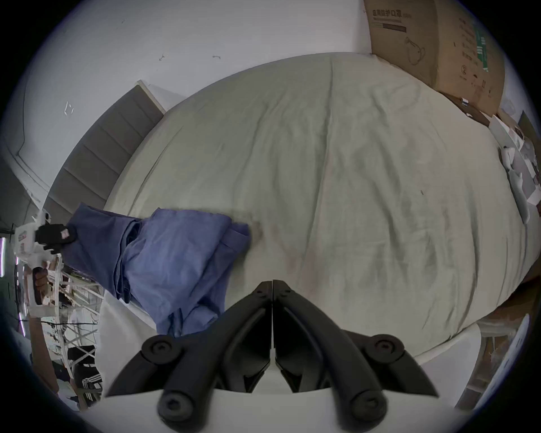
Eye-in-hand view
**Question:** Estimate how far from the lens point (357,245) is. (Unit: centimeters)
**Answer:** 14.1 cm

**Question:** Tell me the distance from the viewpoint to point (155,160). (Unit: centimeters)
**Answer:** 41.1 cm

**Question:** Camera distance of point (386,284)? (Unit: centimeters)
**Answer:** 11.6 cm

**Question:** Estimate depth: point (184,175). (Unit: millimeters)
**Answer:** 294 mm

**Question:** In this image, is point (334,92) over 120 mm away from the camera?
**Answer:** Yes

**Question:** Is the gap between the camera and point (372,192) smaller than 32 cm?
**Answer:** Yes

